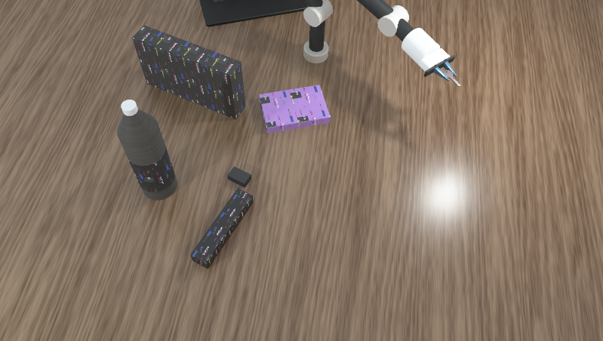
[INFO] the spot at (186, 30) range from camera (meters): 1.64
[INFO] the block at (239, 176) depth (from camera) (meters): 1.33
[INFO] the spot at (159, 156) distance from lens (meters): 1.19
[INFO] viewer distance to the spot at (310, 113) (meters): 1.44
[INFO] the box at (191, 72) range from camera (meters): 1.37
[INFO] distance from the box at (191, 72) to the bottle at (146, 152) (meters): 0.32
